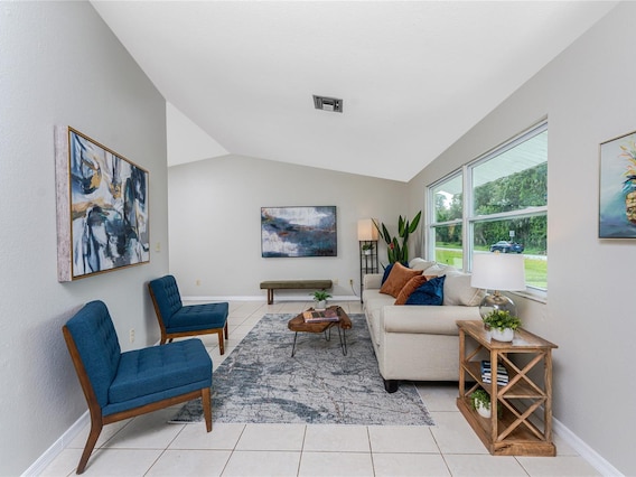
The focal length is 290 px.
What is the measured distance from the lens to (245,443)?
180cm

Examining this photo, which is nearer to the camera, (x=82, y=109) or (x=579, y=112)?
(x=579, y=112)

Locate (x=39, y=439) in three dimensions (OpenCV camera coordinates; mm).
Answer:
(-1529, 1111, 1677)

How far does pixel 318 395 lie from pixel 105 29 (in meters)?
3.35

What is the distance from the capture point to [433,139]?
10.7 feet

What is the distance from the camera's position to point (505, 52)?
1713 mm

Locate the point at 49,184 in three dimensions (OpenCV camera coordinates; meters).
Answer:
(-1.58, -0.32, 1.79)

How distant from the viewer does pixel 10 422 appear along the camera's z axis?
151cm

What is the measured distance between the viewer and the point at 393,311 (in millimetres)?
2252

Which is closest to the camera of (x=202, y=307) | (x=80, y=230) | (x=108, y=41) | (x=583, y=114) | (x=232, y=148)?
(x=583, y=114)

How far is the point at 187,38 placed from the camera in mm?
2228

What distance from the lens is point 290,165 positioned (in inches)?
229

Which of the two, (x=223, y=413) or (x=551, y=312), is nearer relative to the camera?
(x=551, y=312)

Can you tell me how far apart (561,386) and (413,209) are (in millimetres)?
3720

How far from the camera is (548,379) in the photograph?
5.28 ft

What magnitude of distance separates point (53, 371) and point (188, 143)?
3966 mm

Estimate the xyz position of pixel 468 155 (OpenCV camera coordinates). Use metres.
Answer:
(1.60, -0.88, 2.96)

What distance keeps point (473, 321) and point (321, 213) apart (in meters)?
3.93

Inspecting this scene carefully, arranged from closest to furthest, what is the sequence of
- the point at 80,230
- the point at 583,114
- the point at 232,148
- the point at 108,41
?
the point at 583,114 → the point at 80,230 → the point at 108,41 → the point at 232,148

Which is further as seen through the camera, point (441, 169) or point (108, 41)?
point (441, 169)

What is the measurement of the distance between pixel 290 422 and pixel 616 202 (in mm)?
2286

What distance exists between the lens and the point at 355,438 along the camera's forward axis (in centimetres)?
180

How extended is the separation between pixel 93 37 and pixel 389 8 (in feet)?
7.09
